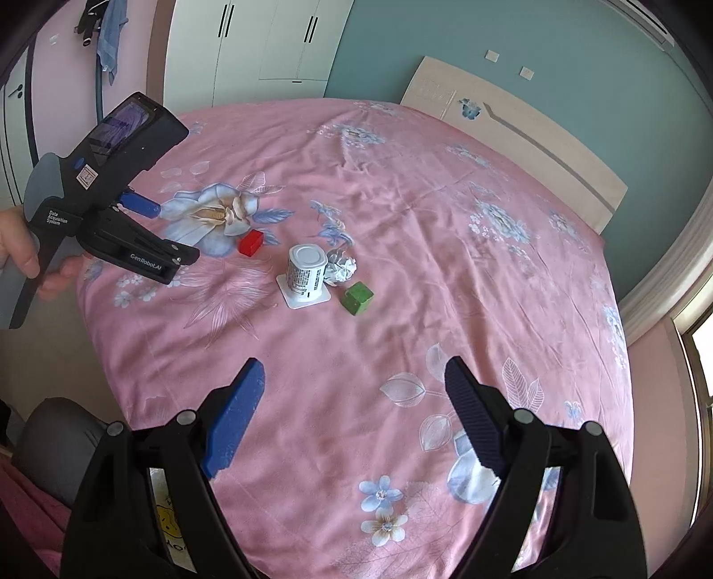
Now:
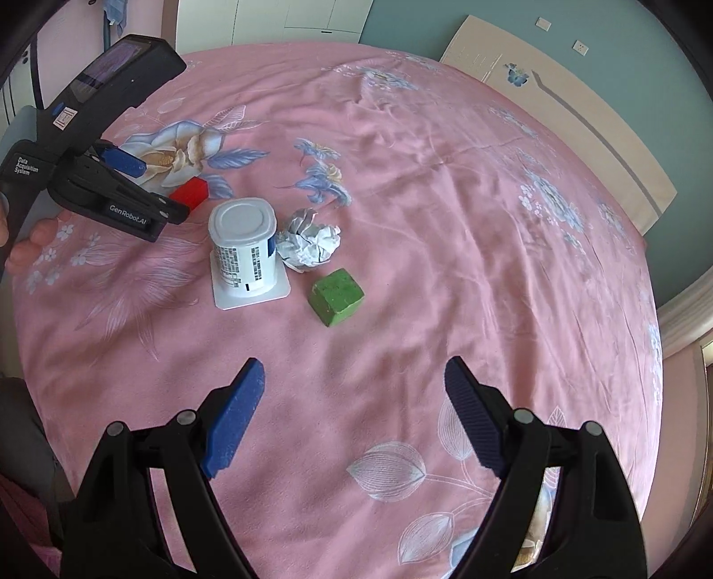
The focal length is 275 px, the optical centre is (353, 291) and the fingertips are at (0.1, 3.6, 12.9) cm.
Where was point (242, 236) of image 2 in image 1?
[311, 264]
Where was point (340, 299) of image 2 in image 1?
[362, 296]
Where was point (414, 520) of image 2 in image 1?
[425, 419]
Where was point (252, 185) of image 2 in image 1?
[290, 236]
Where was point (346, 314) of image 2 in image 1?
[364, 306]
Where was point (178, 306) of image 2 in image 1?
[264, 308]
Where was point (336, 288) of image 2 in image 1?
[359, 291]
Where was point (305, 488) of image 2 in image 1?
[359, 400]
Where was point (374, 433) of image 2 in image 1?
[391, 368]
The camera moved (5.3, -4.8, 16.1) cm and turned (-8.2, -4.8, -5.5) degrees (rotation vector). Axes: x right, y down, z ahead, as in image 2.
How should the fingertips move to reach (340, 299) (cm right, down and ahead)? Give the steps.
Same point in image 1: (362, 296)
Lens distortion: small
Without the rotation = (362, 296) rotated by (8.2, 4.8, 5.5) degrees = (387, 258)
Shift in x = 387 − 340 = 47 px
Pixels from centre = 387 − 353 = 34 px
Depth = (focal length × move right − pixels from centre × move ahead) / shift = (275 × 5.3 − 34 × 16.1) / 47 = (1457.5 − 547.4) / 47 = 910.1 / 47 = 19.4 cm
Right of the camera = (x − centre x) × depth / focal length = (340 − 353) × 19.4 / 275 = -0.9 cm
Down from the camera = (y − centre y) × depth / focal length = (299 − 291) × 19.4 / 275 = 0.6 cm
Offset = (right, down, depth) − fingertips = (-0.9, 0.6, 19.4) − (0.1, 3.6, 12.9) = (-1.0, -3.0, 6.5) cm
Between the fingers? no
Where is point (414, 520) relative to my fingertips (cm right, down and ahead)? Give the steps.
Same point in image 1: (425, 419)
Lens distortion: too large to triangulate
Depth ≈ 14.3 cm
Right of the camera ≈ 4.4 cm
Down from the camera ≈ 16.6 cm
Offset = (right, down, depth) − fingertips = (4.4, 16.6, 14.3) − (0.1, 3.6, 12.9) = (4.3, 13.0, 1.4) cm
Between the fingers? no
